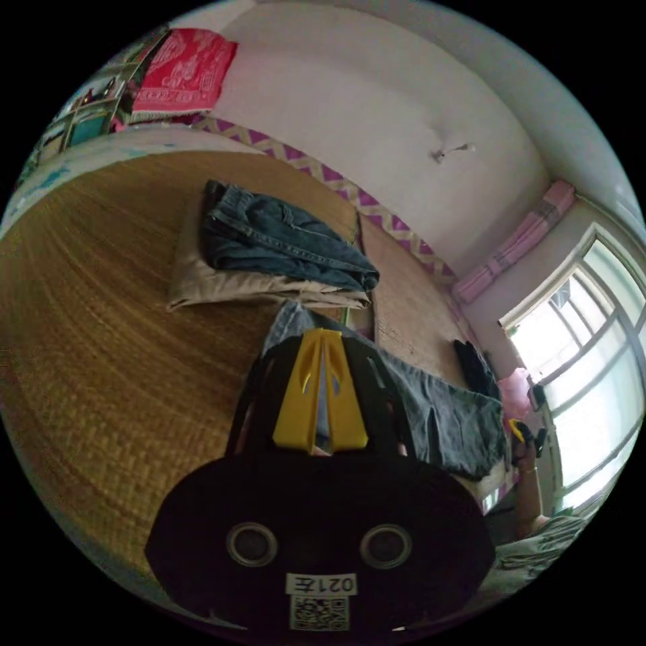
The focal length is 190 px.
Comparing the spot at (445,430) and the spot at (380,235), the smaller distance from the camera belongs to the spot at (445,430).
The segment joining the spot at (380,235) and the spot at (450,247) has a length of 110.2 centimeters.
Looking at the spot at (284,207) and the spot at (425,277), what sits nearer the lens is the spot at (284,207).
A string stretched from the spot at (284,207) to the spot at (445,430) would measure 75.8 centimeters.
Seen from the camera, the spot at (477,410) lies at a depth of 64.6 centimeters.
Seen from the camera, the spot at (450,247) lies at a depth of 182.3 centimeters.
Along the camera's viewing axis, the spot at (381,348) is 47.9 centimeters out.
